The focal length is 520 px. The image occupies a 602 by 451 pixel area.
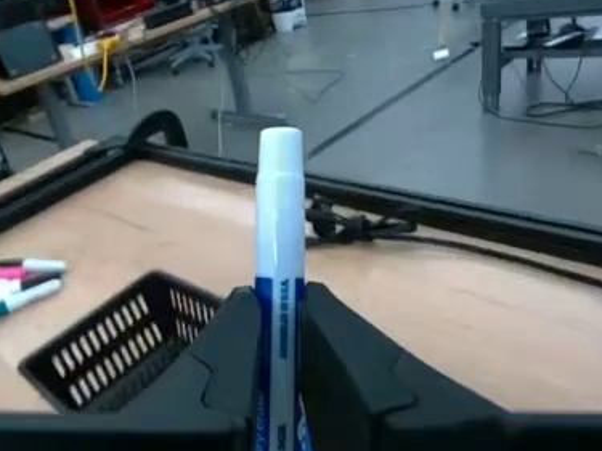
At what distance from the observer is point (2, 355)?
15.08 inches

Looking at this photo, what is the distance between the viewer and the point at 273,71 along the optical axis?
3.980 metres

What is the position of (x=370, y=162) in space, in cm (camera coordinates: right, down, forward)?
(30.5, -28.9, 247.5)

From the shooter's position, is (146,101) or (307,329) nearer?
(307,329)

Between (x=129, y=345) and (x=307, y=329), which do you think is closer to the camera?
(x=307, y=329)

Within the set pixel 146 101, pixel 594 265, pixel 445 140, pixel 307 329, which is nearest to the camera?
pixel 307 329

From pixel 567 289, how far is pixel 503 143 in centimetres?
222.1

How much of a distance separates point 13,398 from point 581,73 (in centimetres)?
316.0

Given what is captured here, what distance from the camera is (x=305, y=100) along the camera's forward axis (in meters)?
3.294

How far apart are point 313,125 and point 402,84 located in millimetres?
712

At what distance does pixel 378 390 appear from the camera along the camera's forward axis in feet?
0.214

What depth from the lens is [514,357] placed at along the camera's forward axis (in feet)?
1.054

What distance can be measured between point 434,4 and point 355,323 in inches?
203.36

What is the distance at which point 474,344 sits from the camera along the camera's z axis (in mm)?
333

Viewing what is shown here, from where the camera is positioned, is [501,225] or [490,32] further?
[490,32]

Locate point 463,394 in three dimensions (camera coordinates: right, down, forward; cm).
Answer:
(1.9, 2.0, 6.6)

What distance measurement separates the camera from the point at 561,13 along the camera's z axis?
240.9cm

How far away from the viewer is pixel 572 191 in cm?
202.0

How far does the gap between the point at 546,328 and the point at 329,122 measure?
266.3cm

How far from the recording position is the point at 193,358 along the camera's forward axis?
0.070 metres

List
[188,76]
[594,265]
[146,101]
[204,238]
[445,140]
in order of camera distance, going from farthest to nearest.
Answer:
[188,76] → [146,101] → [445,140] → [204,238] → [594,265]

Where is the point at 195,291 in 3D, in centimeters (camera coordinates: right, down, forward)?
(-6.9, 4.3, 33.2)

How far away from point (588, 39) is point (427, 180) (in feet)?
3.664
